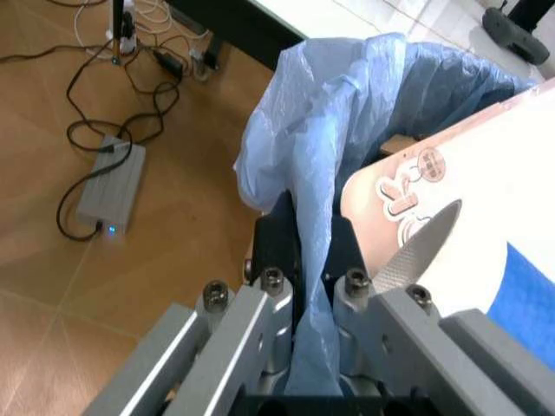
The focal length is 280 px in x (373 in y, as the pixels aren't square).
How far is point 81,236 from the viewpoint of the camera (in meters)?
0.81

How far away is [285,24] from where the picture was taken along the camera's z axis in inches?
9.48

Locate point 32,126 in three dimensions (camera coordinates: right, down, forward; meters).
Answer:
(-0.777, -0.196, 0.883)

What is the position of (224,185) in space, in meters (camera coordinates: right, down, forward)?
(-0.207, -0.069, 1.120)

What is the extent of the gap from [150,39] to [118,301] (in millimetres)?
940

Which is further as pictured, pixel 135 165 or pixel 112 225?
pixel 135 165

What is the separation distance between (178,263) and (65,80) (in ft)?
2.19

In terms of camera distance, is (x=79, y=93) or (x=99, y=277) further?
(x=79, y=93)

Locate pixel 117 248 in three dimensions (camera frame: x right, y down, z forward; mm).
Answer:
(-479, 89, 841)

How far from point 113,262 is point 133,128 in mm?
417

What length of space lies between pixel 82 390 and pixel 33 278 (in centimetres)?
25.8

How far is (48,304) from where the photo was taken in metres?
0.71

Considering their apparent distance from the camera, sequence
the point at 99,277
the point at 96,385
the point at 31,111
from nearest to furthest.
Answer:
the point at 96,385
the point at 99,277
the point at 31,111

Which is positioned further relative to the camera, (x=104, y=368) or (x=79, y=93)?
(x=79, y=93)

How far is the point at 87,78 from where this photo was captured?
1.05 metres

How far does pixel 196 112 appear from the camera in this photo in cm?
122.5

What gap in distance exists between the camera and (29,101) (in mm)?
915

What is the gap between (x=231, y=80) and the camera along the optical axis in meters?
1.43

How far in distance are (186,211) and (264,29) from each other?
815 mm

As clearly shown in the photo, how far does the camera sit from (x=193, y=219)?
99.5cm

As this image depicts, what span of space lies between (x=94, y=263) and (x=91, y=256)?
0.02 metres

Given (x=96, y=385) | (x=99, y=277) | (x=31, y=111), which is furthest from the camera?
(x=31, y=111)

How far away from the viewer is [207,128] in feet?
3.98
